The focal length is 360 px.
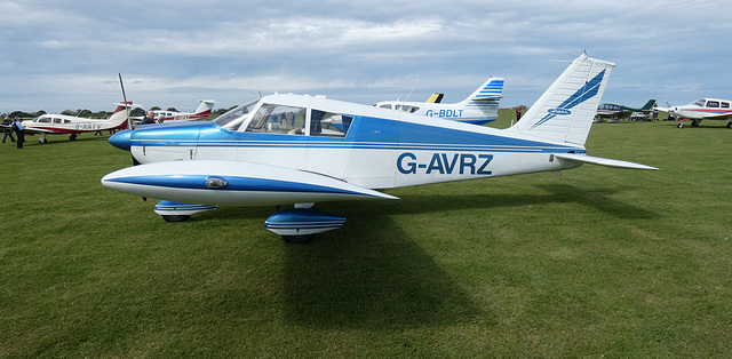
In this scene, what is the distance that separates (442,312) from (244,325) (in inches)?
68.1

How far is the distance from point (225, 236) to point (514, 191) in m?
5.88

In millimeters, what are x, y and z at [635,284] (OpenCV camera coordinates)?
(2776, 1078, 3760)

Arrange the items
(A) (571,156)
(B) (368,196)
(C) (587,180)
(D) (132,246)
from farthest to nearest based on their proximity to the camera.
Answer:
(C) (587,180) > (A) (571,156) > (D) (132,246) > (B) (368,196)

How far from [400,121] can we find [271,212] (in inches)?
107

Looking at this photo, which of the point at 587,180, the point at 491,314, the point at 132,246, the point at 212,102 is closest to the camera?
the point at 491,314

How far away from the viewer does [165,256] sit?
4469 millimetres

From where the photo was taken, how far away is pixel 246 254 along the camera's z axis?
455cm

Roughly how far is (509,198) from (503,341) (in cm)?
480

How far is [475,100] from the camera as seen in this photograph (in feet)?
72.0

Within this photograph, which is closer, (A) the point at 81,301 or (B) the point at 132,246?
(A) the point at 81,301

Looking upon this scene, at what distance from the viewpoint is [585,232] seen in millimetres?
5250

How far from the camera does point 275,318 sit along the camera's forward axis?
321cm

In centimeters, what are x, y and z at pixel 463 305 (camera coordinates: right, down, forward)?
(91, 117, 338)

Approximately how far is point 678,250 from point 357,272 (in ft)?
13.2

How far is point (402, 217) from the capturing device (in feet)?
19.8

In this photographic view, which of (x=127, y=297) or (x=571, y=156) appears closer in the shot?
(x=127, y=297)

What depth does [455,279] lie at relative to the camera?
3.87m

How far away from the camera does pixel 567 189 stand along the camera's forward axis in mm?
7984

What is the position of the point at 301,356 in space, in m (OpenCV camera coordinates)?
(-0.49, 1.33, 2.75)

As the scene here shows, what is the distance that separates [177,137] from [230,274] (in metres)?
2.40

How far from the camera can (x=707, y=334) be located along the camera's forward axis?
9.66 feet

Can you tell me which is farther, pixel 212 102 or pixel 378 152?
pixel 212 102
